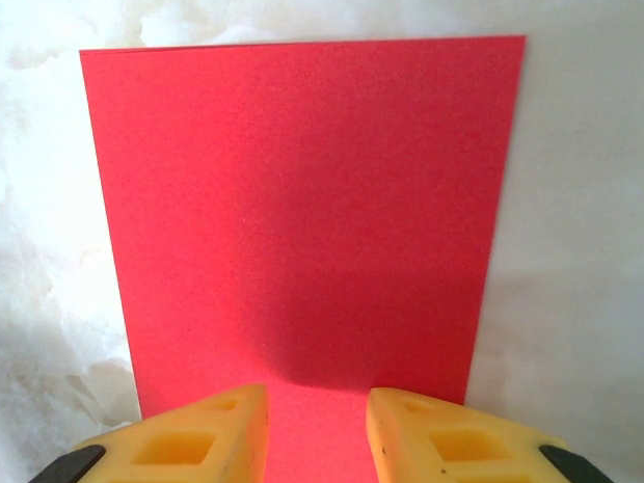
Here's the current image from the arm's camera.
### Farther one, the point at [239, 168] or the point at [588, 256]?
The point at [239, 168]

### From where the camera stands, is the point at [25, 24] or the point at [518, 375] closer?
The point at [518, 375]

### Range to the point at [615, 229], in centimeters? Spell it out.
Six centimetres

### how far away is the point at [417, 12] from the camera in this shot
(in centimeters) Spell it out.
Six centimetres

### What's the range from the camera to the point at [274, 73], in centimeters? Spell it out.
Eight centimetres

